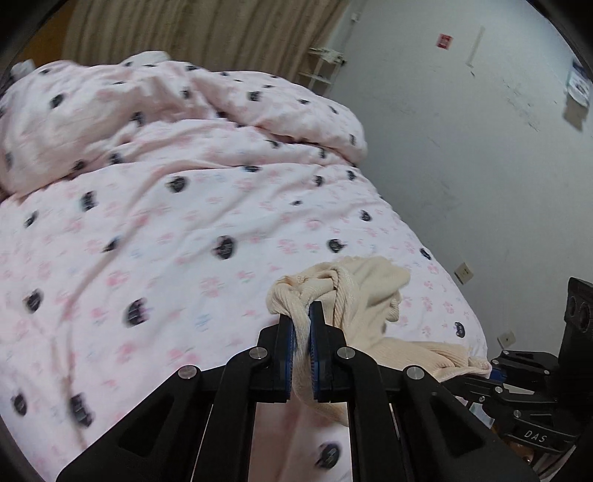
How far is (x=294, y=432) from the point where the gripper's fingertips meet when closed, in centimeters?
13.7

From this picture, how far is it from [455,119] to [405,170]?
0.472m

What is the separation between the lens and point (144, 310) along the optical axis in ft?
0.623

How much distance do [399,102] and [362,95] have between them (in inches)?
14.18

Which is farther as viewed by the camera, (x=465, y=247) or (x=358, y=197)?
(x=465, y=247)

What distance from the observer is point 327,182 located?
0.503 m

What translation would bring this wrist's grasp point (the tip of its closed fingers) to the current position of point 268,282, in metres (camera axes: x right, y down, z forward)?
(-0.035, 0.006, 0.150)

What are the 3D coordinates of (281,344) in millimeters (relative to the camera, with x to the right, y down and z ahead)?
(-6, 38, 86)

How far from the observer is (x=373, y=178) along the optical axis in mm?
1459

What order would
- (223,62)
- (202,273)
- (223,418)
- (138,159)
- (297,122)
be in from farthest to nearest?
(223,62) → (297,122) → (138,159) → (202,273) → (223,418)

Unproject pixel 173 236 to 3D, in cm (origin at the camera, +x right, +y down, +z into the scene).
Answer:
(-16.1, -1.8, 26.5)

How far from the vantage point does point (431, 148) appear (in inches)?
40.70

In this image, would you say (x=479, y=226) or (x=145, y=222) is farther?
(x=479, y=226)

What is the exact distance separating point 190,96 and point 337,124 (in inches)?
14.37

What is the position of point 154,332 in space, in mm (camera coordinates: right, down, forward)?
(-140, 80, 181)

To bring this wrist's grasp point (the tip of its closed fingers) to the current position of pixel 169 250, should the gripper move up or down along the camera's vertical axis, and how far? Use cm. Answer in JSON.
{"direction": "up", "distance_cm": 3.5}

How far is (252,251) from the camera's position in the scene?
304 mm

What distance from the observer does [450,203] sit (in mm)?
1003

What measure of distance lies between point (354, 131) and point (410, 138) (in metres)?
0.848

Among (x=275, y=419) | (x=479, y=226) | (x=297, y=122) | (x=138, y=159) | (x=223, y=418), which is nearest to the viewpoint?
(x=223, y=418)

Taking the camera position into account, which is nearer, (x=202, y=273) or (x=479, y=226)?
(x=202, y=273)

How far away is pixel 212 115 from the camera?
1.332 ft

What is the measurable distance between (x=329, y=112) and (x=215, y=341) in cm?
58.2

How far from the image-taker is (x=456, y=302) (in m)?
0.358

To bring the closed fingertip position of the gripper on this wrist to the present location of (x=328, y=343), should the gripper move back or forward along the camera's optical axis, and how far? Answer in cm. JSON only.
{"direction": "back", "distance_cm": 4.4}

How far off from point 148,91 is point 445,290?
2.204 feet

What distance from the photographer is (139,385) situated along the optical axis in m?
0.138
